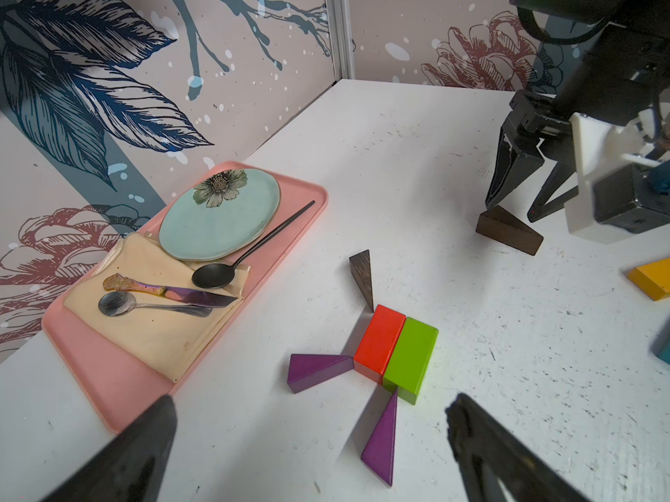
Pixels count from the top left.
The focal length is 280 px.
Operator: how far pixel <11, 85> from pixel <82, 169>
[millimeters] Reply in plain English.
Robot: Pixel <11, 85> and pixel <82, 169> are 109 mm apart.
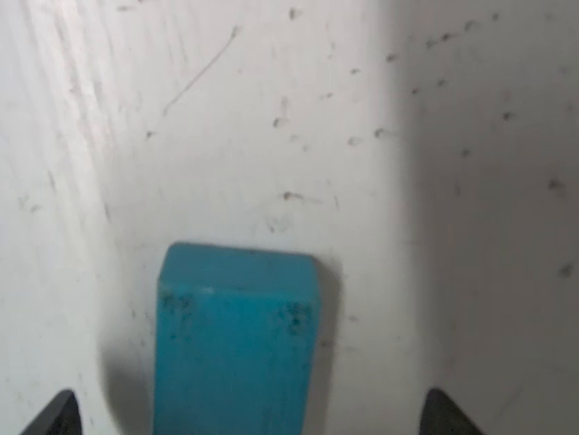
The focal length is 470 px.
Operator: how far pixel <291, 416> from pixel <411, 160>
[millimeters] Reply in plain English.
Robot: Pixel <291, 416> and pixel <411, 160> are 51 mm apart.
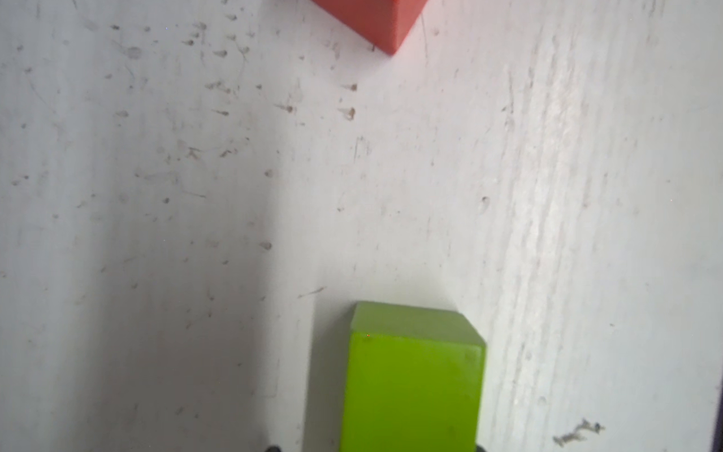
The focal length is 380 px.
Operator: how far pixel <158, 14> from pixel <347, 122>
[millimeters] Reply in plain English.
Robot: Pixel <158, 14> and pixel <347, 122> are 61 mm apart.
